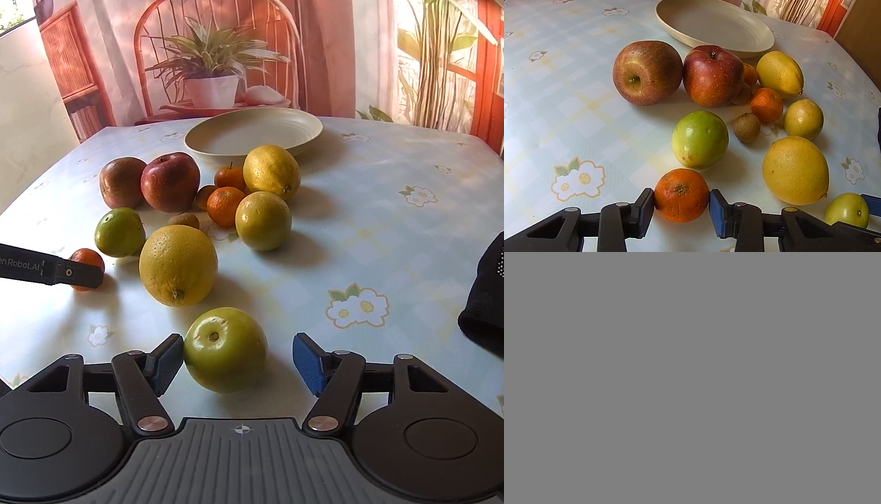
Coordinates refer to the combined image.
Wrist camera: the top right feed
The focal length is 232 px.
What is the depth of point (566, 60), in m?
0.252
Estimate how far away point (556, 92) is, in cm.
22.0
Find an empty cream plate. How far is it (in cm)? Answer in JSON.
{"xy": [758, 36], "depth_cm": 35.4}
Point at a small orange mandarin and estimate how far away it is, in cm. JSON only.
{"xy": [767, 105], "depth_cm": 22.6}
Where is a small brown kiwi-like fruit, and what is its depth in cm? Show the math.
Position in the image: (746, 127)
Edge pixels: (738, 117), (756, 138)
Size in the image = sqrt((756 - 738)^2 + (138 - 117)^2) = 28 px
Real size: about 2.6 cm
Distance = focal length * real size / size in the image = 232 * 2.6 / 28 = 21.5 cm
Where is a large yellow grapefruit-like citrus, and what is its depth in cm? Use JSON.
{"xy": [795, 170], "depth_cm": 16.1}
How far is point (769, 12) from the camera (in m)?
0.585
